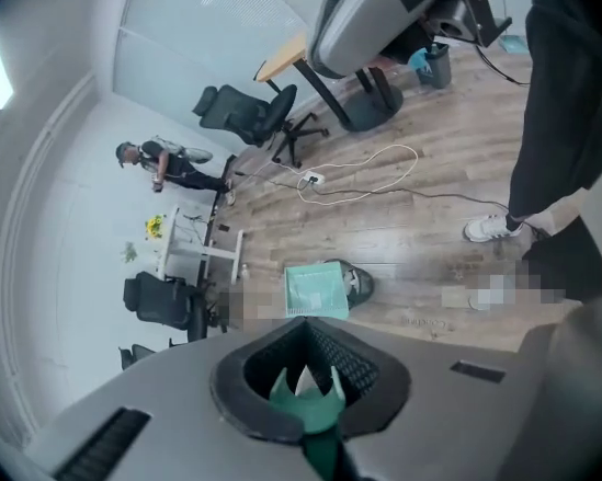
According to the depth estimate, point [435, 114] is 71.3 centimetres from the camera.
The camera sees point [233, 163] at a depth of 269.4 centimetres.
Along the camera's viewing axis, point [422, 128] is 76.5 centimetres out.
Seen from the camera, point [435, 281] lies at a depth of 61.7 centimetres.
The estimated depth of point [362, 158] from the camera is 101.5 centimetres.
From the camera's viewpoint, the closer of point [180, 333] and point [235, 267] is point [235, 267].
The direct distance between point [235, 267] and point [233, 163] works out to 206.0 centimetres.
